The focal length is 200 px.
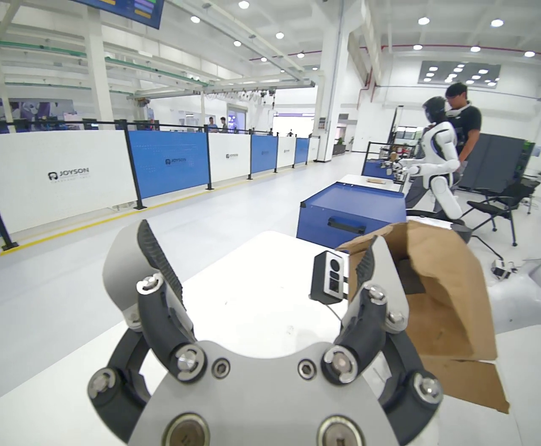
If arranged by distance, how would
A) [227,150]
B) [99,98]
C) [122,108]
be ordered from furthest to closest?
[122,108] > [227,150] > [99,98]

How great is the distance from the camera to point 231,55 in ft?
21.25

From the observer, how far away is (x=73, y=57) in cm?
400.7

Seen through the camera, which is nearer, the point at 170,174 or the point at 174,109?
the point at 170,174

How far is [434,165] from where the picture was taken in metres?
1.85

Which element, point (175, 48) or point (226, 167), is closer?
point (226, 167)

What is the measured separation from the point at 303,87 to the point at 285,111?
86.8cm

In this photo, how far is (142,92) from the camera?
5397 millimetres

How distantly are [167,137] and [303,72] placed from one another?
5316mm

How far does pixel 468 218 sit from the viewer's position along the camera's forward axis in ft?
10.24

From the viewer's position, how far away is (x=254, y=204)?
10.866 feet

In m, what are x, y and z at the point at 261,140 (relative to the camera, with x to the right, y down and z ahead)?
(-0.214, -1.940, 4.807)

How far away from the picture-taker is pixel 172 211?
2.78m

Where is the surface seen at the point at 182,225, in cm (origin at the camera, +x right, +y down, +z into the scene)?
(-106.4, 2.8, 240.0)

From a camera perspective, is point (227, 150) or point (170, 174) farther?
point (227, 150)

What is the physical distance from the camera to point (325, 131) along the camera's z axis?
20.289 feet

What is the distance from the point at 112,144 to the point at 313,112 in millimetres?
5868

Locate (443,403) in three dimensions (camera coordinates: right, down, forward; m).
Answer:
(0.296, 0.308, 0.309)

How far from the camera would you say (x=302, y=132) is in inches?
263.82

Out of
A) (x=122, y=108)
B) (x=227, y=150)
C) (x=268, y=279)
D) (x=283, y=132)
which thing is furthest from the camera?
(x=283, y=132)

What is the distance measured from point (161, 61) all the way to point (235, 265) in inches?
277.20

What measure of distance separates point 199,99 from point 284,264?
7.26 meters

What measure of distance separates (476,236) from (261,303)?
327.2 centimetres
